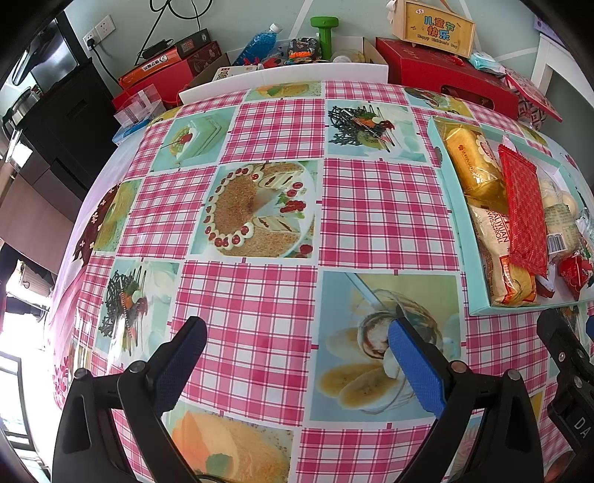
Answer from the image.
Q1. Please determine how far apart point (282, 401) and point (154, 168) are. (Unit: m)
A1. 0.328

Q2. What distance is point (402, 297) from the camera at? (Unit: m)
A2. 0.158

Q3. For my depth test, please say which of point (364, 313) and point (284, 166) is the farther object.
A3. point (284, 166)

